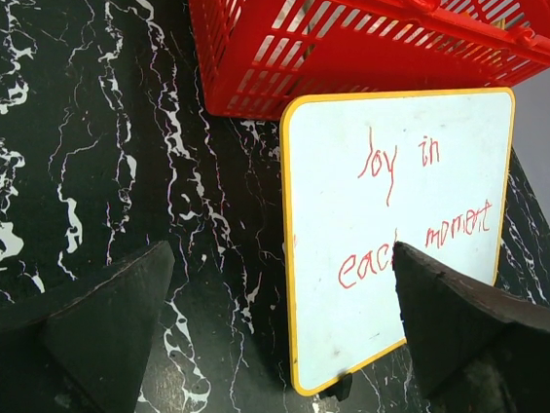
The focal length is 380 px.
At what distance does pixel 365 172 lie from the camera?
344 millimetres

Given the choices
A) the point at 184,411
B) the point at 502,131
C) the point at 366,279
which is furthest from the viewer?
the point at 502,131

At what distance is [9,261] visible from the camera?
1.049 ft

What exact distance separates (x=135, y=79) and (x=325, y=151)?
0.258 meters

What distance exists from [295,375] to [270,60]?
0.975ft

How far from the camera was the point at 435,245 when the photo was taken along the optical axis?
429 millimetres

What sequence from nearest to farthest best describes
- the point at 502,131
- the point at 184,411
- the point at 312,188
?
the point at 312,188 < the point at 184,411 < the point at 502,131

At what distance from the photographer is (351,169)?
1.097 ft

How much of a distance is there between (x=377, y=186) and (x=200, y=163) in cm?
20.0

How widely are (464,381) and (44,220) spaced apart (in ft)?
1.178

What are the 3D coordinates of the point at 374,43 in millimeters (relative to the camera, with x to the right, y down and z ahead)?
(97, -159, 363)

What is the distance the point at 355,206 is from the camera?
34.6 cm

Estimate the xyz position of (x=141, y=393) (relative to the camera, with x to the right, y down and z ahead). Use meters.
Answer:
(-0.114, 0.159, 0.327)

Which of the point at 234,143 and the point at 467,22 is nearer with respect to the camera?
the point at 467,22

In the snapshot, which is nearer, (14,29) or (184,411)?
(184,411)

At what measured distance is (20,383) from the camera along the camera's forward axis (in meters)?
0.066

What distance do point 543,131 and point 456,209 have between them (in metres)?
0.512

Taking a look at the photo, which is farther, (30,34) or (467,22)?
(30,34)

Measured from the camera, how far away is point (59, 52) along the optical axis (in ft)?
1.336

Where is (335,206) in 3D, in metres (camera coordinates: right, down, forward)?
(0.053, 0.000, 0.332)

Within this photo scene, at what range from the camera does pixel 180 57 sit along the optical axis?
1.564 ft

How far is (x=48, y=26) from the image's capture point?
0.412m

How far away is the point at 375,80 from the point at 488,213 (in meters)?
0.228
